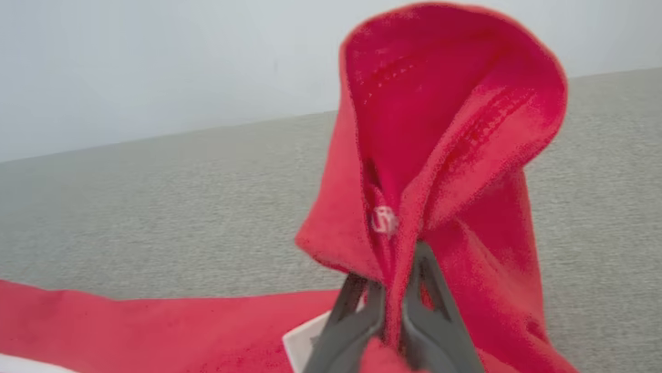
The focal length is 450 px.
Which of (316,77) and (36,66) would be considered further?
(36,66)

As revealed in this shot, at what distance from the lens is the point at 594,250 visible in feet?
0.651

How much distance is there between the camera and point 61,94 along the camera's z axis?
64.8 centimetres

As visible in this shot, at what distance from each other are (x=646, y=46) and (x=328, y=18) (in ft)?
1.184

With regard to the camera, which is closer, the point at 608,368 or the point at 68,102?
the point at 608,368

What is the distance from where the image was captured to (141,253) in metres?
0.287

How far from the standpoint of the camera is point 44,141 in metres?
0.694

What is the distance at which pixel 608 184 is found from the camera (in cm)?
23.6

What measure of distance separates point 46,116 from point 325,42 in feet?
1.296

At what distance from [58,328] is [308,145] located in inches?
7.95

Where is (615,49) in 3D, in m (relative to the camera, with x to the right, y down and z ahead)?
(0.323, -0.159, 0.479)

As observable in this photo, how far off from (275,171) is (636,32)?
0.432 m

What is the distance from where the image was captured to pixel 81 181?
1.305ft

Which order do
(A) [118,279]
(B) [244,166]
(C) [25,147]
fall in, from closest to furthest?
(A) [118,279] → (B) [244,166] → (C) [25,147]

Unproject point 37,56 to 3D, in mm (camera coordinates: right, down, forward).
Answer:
(-352, -155, 625)

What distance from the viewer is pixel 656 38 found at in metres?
0.463

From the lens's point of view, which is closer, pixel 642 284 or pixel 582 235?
pixel 642 284

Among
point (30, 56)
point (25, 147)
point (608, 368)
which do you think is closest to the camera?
point (608, 368)

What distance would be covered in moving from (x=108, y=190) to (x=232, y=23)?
0.269 metres

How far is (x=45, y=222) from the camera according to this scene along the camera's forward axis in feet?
1.148

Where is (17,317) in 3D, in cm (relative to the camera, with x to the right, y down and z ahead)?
(-15.4, 6.6, 23.9)

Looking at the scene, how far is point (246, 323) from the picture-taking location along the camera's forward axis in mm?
210

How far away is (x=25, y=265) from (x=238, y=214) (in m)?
0.137
